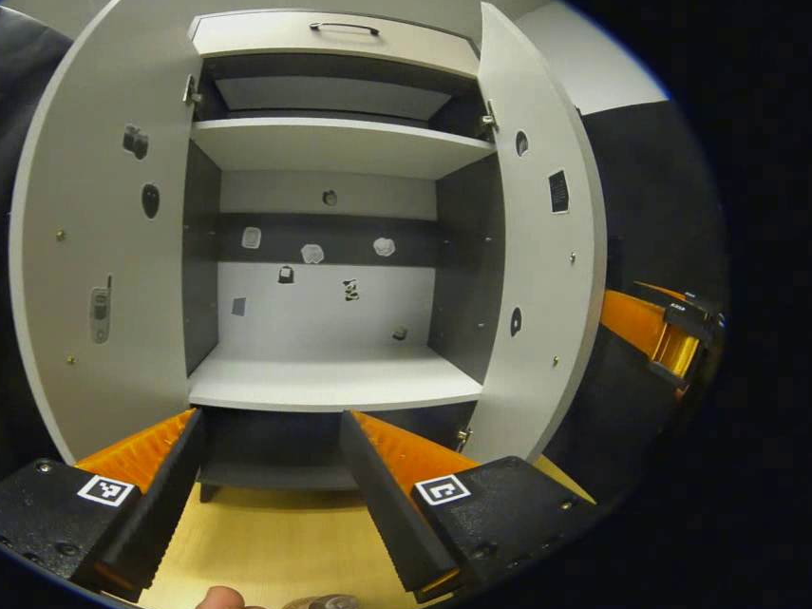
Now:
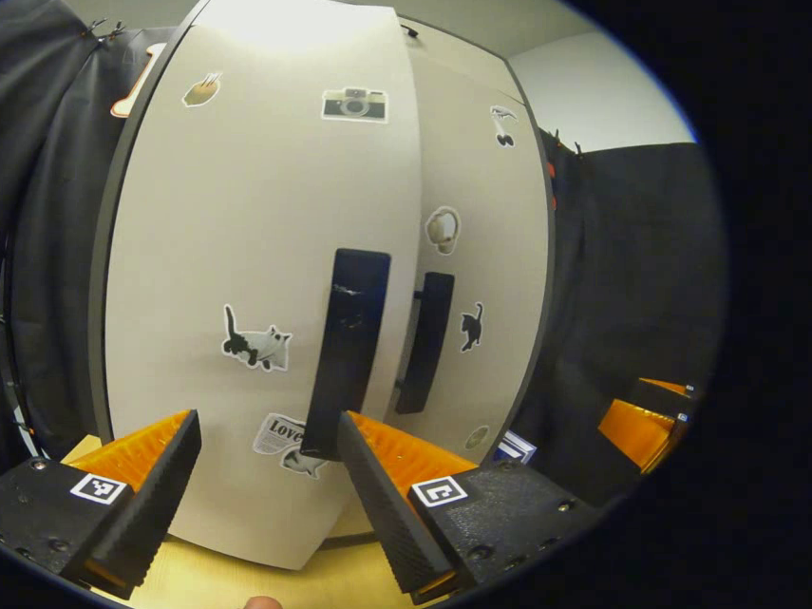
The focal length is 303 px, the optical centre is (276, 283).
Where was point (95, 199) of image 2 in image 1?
hidden
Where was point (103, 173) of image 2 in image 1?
hidden
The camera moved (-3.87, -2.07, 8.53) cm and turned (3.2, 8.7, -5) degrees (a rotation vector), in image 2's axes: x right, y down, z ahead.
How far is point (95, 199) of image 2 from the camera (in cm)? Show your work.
In image 1: hidden, so can't triangulate
Estimated depth ≈ 57.9 cm
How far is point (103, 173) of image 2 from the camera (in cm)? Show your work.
In image 1: hidden, so can't triangulate
Estimated depth ≈ 57.2 cm
